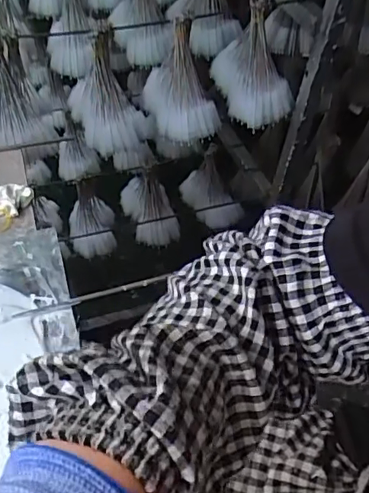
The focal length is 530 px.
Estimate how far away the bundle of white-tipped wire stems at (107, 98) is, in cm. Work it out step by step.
Edges: (94, 33), (139, 143)
Physical size ≈ 20.3 cm
Apparent size = √((139 - 94)² + (143 - 33)²) = 119 px
Depth = focal length · physical size / apparent size = 530 · 20.3 / 119 = 90.4 cm
